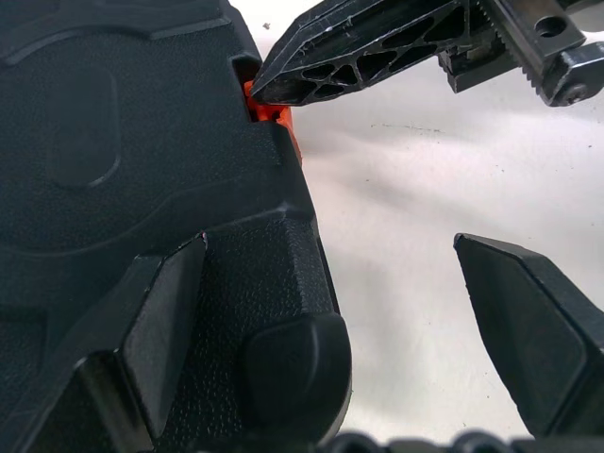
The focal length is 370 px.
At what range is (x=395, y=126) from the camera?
0.668 ft

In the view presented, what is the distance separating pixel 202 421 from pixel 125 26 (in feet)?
0.491

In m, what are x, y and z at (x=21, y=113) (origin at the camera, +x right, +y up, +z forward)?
(-0.098, 0.040, 0.129)

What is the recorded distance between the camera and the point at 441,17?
0.353ft

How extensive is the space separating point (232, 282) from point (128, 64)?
0.099 meters

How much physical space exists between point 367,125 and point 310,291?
0.134 m

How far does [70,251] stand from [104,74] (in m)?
0.074

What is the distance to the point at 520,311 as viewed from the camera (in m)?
0.076

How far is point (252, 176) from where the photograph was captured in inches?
4.50

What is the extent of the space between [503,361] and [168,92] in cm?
13.2

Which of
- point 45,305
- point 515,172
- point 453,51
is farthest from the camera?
point 515,172

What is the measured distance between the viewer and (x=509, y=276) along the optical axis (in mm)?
80

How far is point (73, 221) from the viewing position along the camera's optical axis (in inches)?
4.25

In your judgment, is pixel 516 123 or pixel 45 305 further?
pixel 516 123

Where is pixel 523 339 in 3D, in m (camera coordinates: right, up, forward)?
(0.045, -0.023, 0.075)

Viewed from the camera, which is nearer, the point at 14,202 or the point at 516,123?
the point at 14,202

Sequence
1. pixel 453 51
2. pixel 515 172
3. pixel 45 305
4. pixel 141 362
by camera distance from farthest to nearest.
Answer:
pixel 515 172
pixel 453 51
pixel 45 305
pixel 141 362

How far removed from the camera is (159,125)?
125 millimetres

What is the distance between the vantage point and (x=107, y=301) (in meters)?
0.068

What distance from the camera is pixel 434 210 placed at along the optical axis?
0.582 ft

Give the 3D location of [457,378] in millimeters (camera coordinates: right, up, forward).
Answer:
(59, -58, 140)

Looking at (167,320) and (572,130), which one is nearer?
(167,320)
